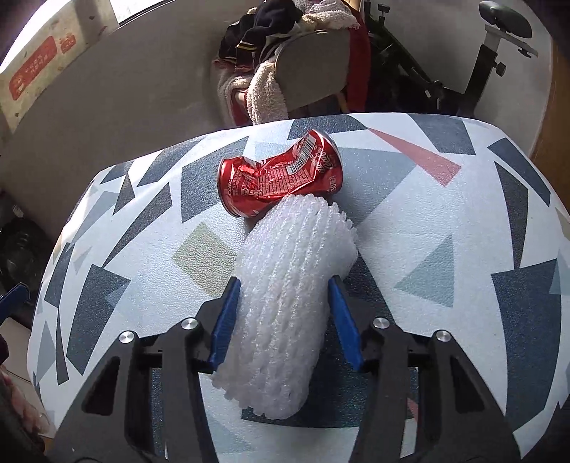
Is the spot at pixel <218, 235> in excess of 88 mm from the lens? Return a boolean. true
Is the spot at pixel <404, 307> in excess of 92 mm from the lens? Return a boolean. true
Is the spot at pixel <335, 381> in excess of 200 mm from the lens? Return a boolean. false
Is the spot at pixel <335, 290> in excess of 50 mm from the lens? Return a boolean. true
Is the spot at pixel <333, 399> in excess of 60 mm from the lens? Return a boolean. true
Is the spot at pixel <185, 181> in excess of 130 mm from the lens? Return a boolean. true
